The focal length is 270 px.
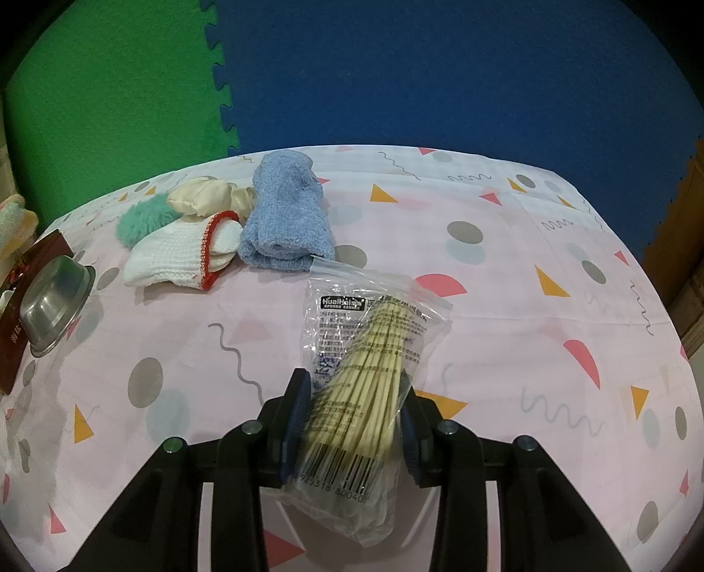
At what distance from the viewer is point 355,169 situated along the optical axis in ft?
0.922

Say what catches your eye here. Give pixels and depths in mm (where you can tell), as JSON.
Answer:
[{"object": "steel bowl", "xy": [55, 303]}, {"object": "fluffy teal scrunchie", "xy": [143, 217], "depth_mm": 205}, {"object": "folded blue towel", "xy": [286, 219], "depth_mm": 158}]

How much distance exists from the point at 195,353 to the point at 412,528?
143mm

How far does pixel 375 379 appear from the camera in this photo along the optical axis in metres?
0.098

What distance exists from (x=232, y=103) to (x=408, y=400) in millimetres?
435

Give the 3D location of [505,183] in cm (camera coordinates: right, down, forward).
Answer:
(20.1, -15.2, 27.6)

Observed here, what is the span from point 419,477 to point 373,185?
25.6 centimetres

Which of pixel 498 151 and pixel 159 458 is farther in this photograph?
pixel 498 151

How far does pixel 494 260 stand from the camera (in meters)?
0.180

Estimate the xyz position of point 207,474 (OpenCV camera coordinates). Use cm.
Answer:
(-4.2, 5.1, 6.1)

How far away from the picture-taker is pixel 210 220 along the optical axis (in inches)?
6.44

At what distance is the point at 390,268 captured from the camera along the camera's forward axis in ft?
0.576

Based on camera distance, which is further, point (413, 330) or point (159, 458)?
point (413, 330)

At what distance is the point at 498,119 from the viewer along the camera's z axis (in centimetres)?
28.3

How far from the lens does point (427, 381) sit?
0.125 metres

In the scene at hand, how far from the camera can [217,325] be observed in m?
0.150

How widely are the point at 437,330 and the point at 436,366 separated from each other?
0.86 inches

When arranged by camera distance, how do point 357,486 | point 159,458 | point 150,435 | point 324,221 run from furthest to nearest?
point 324,221 > point 150,435 > point 357,486 > point 159,458
